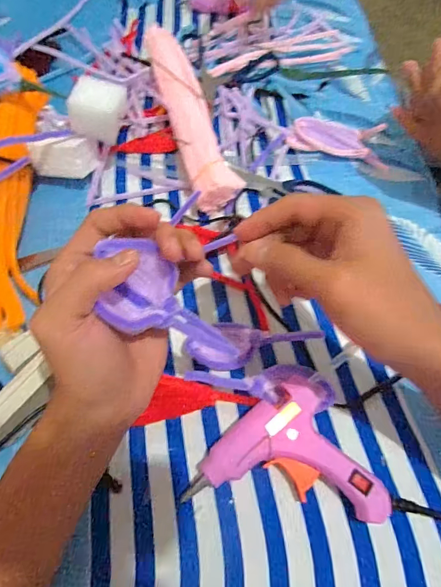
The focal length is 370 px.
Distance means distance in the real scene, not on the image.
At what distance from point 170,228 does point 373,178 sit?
304mm

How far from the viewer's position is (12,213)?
358 mm

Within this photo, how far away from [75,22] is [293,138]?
1.413ft

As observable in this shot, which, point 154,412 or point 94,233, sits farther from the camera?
point 154,412

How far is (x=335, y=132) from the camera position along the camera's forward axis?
437mm

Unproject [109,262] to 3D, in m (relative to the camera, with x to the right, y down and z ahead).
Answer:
(-0.063, -0.018, 0.205)

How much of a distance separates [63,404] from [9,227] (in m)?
0.224

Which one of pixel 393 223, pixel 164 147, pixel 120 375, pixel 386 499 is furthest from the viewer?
pixel 164 147

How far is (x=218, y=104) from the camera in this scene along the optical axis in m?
0.483

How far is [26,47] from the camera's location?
49.3 centimetres

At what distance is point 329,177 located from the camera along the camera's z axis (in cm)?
43.3

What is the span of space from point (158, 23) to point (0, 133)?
0.379 meters

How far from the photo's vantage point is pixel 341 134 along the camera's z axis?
17.19 inches

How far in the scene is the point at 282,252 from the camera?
8.36 inches

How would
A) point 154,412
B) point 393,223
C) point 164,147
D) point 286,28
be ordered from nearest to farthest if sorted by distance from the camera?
point 154,412 < point 393,223 < point 164,147 < point 286,28

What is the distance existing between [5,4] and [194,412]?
2.368ft

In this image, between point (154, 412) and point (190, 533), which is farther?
point (154, 412)

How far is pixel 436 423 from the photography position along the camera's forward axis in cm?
30.3

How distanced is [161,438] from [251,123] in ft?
1.256

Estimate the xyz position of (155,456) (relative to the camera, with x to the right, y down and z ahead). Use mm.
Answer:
(-52, 128, 307)

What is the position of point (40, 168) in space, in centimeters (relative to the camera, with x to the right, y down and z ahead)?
(-20.6, -14.4, 40.2)

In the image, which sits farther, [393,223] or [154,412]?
[393,223]

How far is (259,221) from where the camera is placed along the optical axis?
0.808 ft
